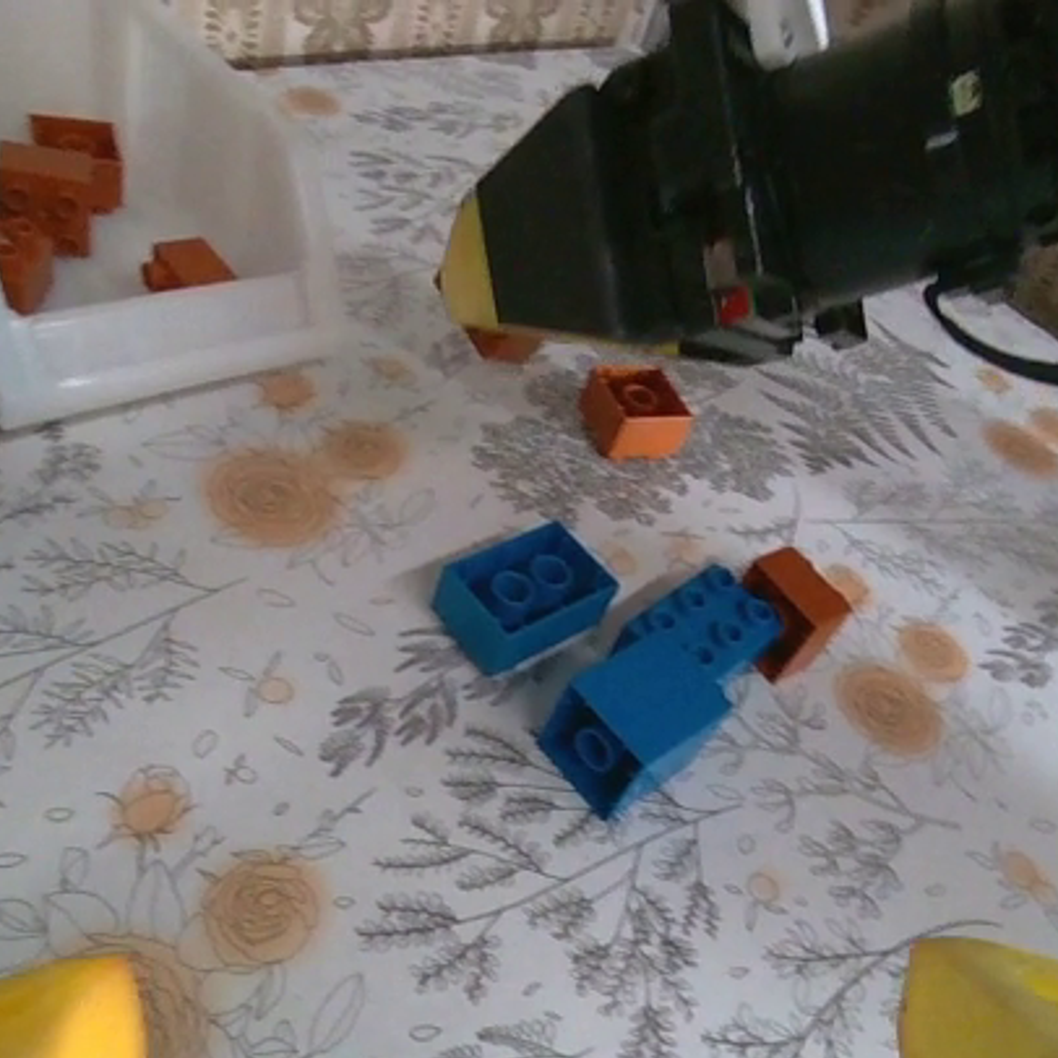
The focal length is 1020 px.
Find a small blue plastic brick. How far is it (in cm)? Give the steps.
Pixel: (530, 592)
Opposite edges: (448, 632), (595, 558)
Apparent size = sqrt((595 - 448)^2 + (632 - 558)^2) = 165 px
Physical size ≈ 5.2 cm
Depth = focal length * physical size / apparent size = 1020 * 5.2 / 165 = 32.1 cm
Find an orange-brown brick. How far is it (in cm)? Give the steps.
Pixel: (814, 611)
Opposite edges: (745, 577), (820, 652)
Apparent size = sqrt((820 - 745)^2 + (652 - 577)^2) = 106 px
Physical size ≈ 3.5 cm
Depth = focal length * physical size / apparent size = 1020 * 3.5 / 106 = 33.7 cm
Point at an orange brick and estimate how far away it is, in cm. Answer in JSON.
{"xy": [89, 136], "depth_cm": 39.5}
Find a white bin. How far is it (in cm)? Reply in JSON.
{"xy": [222, 170], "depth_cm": 35.6}
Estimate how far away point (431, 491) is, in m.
0.35
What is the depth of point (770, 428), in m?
0.44
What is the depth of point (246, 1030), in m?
0.23
